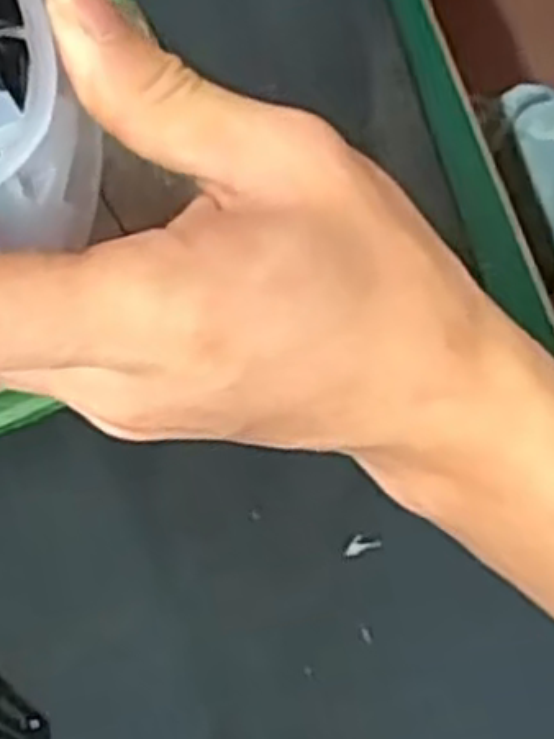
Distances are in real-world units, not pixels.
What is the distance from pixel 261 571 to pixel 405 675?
0.049 m

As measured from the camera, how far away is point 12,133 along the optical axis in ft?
0.683

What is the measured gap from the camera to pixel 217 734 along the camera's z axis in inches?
12.45

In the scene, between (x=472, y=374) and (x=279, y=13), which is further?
(x=279, y=13)

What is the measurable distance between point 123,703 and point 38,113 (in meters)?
0.178

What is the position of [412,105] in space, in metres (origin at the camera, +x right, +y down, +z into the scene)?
(0.043, -0.085, 0.364)

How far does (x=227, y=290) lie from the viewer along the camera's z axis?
7.90 inches

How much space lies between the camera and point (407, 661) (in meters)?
0.321

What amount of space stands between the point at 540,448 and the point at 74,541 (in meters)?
0.145

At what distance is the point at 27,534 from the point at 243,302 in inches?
5.99

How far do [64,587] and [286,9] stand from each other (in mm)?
197

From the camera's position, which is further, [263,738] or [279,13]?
[279,13]

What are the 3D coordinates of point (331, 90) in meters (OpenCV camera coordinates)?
(0.018, -0.091, 0.367)

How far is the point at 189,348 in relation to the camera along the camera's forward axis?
0.664 ft

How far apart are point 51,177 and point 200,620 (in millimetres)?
151

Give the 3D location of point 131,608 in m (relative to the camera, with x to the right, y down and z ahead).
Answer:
(-0.041, 0.068, 0.320)

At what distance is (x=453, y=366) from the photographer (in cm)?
23.3

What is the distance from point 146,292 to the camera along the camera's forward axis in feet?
0.641

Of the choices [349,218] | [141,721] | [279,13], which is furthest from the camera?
[279,13]

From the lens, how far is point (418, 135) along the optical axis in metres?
0.363

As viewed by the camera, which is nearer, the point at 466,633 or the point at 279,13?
the point at 466,633

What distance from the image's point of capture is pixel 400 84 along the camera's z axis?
36.5 cm

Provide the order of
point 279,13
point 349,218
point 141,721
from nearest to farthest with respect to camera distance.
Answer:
point 349,218 < point 141,721 < point 279,13
